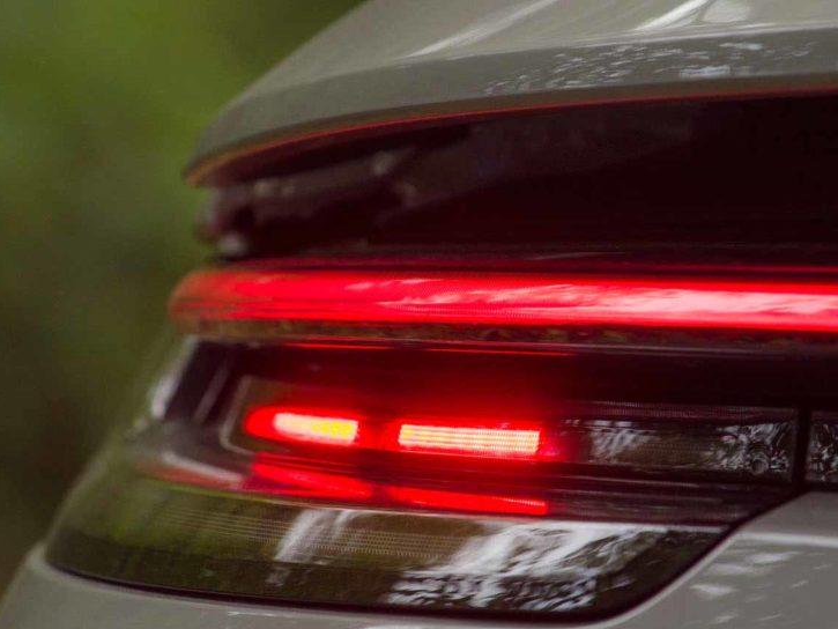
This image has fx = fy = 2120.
Q1. distance the dark smoked lens near (x=428, y=480) and the illuminated red taillight strip near (x=395, y=434)
(in centimetres)
A1. 3.5 cm

Q2. What's the range from the camera to the dark smoked lens near (x=428, y=480)? (in centimetres)
A2. 115.8 cm

Q3. If I'm looking through this camera, how far away is the illuminated red taillight strip near (x=395, y=434)? (in centimetres)
A3. 117.6 cm

